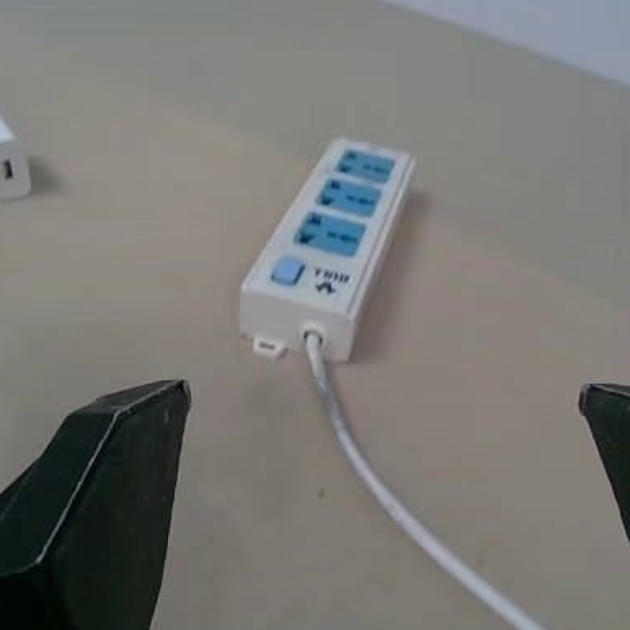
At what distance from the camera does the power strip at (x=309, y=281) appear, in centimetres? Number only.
30.8
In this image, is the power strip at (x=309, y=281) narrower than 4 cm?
No
